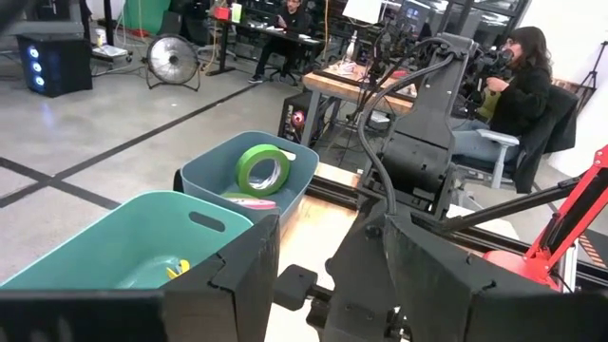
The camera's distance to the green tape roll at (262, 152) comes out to 63 cm.
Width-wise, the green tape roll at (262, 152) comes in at 12 cm.
